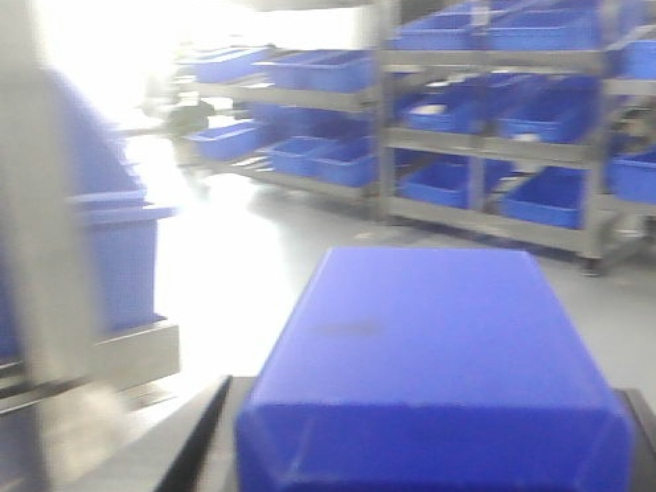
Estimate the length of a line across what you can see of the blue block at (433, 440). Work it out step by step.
True span ≈ 4.6 cm
Edges: (237, 440), (631, 440)
Span in the image = 631 - 237 = 394 px
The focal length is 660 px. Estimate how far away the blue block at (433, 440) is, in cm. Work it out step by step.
Depth = focal length × true span / span in the image = 660 × 4.6 / 394 = 7.7 cm
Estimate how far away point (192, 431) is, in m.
0.097
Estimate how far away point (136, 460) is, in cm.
8.9
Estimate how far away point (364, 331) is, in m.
0.095
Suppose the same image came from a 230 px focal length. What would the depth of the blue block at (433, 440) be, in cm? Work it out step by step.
Depth = focal length × true span / span in the image = 230 × 4.6 / 394 = 2.7 cm
